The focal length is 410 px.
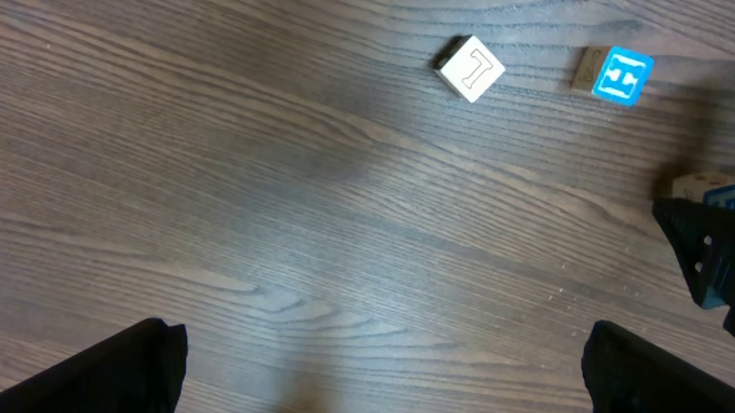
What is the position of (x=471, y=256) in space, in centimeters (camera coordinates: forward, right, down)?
(33.2, 8.5, 4.1)

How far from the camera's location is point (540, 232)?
324 millimetres

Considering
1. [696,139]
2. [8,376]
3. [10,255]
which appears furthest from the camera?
[8,376]

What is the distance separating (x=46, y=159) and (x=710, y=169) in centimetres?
50.6

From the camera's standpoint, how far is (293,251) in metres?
0.33

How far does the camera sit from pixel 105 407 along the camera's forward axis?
0.07 meters

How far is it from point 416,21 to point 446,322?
244 millimetres

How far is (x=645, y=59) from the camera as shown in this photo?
9.76 inches

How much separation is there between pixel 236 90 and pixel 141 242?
5.95 inches

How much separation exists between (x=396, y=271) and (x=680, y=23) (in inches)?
10.53

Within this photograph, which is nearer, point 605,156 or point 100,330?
point 605,156

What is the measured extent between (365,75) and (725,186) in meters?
0.26

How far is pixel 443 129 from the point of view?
0.29m

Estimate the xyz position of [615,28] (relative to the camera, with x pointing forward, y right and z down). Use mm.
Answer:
(270, 168, -121)

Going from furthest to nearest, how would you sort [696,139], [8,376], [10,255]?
1. [8,376]
2. [10,255]
3. [696,139]

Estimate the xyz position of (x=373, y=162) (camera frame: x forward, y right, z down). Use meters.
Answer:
(0.305, 0.005, -0.033)

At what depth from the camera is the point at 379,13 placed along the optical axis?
26.8cm

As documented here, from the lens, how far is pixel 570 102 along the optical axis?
28.8cm

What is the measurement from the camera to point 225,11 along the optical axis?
0.881ft

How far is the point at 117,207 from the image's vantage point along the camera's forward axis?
31.9 centimetres

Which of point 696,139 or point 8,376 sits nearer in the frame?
point 696,139

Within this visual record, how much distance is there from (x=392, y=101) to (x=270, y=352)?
24.6 cm
